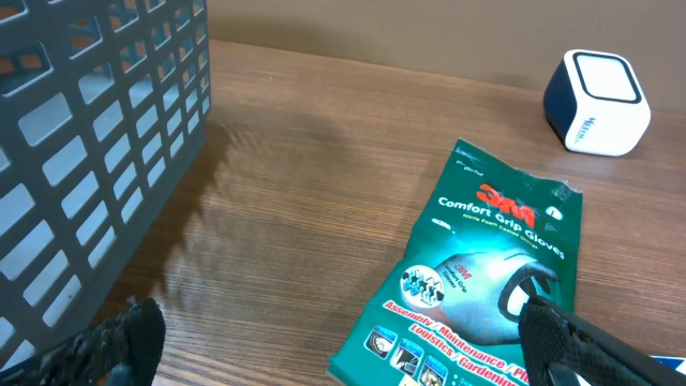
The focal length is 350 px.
quick q: the spot at pixel [619, 222] under 10 cm from the cam? Answer: No.
For this image, determine the depth of the spot at pixel [188, 270]. Use centimetres. Digits only. Answer: 26.5
How much farther than the spot at pixel [105, 220] is the spot at pixel [666, 178] from the camera? Use centimetres. Digits only. Answer: 20.5
Is the spot at pixel [482, 80] less than 100 cm away from where the picture was taken? Answer: Yes.
Camera-to-spot at pixel [556, 114] range? Use centimetres. Digits only. Answer: 45.7
depth of the spot at pixel [232, 69]
Use centimetres. Digits only. Answer: 51.9
If you measured straight from the spot at pixel [482, 80] to the spot at pixel [619, 222] with a ruler, what would you get? Use centimetres. Digits only. Answer: 31.5
Distance from the spot at pixel [188, 270] to the spot at pixel [556, 114]? Use centimetres. Digits only. Answer: 47.4
